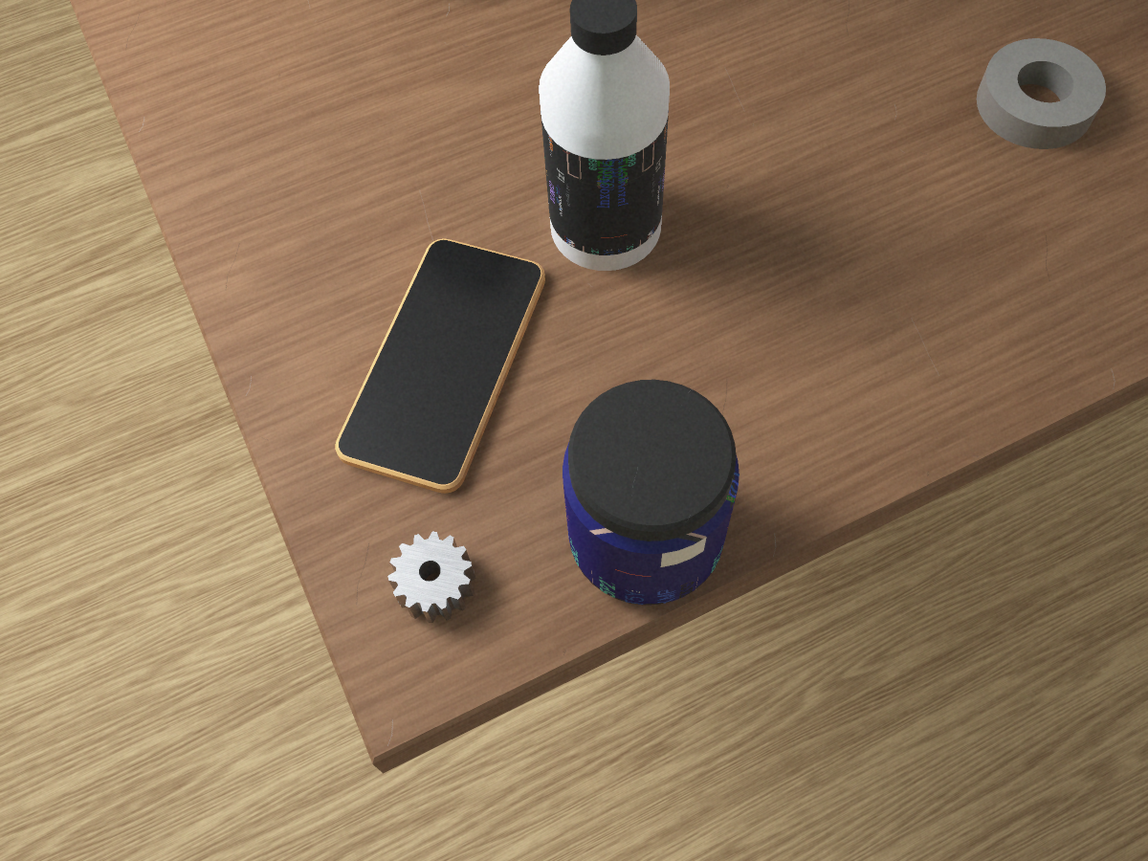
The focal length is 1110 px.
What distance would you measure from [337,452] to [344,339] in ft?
0.237

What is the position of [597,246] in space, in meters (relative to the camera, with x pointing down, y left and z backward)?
(-0.100, -0.013, -0.602)

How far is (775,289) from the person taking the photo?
0.614 m

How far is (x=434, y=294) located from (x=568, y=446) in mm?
178

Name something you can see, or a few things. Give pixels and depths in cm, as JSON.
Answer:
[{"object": "gear", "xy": [429, 563], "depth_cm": 53.5}]

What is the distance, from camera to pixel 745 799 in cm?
117.9

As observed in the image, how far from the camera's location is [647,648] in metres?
1.255

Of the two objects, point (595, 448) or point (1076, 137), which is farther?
point (1076, 137)

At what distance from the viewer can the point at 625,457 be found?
46.5cm

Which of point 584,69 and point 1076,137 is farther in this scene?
point 1076,137

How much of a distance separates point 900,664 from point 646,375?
0.778 m

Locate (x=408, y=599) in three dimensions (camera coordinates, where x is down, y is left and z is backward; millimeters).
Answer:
(79, 78, -523)

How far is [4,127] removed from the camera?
162.5cm

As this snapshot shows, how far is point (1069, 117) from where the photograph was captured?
2.087 ft

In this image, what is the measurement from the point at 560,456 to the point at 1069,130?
0.351 metres

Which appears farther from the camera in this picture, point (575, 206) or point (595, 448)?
point (575, 206)

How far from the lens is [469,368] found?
23.17 inches

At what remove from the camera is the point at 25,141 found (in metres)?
1.613
